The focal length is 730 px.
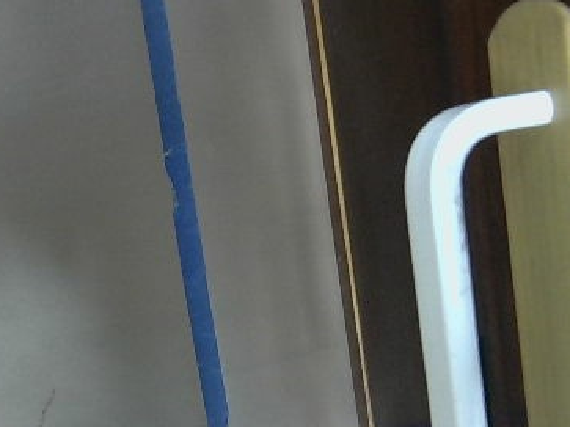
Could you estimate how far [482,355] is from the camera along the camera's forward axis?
0.203 m

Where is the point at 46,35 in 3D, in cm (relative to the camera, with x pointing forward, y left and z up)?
(28.0, 9.3, 7.0)

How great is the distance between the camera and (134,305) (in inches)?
11.62

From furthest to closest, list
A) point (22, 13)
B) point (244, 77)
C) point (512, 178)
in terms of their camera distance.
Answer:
point (244, 77) → point (22, 13) → point (512, 178)

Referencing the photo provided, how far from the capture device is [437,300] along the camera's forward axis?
0.164 meters

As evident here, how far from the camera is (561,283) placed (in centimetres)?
17.2

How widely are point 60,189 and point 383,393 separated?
15.7 cm

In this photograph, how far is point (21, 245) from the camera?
0.279 meters

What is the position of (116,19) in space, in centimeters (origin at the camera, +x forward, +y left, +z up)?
(28.9, 6.7, 7.8)

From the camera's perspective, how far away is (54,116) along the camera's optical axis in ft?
0.925

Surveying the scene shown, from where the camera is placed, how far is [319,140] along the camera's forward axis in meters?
0.320

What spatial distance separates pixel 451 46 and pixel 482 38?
0.018 m

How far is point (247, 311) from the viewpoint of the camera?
311mm

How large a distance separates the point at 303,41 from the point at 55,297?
0.491ft

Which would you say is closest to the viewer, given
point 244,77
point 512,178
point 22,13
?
point 512,178

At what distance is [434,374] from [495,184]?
0.167 ft

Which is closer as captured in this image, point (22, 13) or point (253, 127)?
point (22, 13)

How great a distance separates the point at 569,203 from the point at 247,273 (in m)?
0.167

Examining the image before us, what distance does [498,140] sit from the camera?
0.605ft

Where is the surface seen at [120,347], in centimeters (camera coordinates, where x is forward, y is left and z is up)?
(29.4, 6.8, -5.5)

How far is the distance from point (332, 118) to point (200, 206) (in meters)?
0.066

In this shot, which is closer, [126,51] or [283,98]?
[126,51]
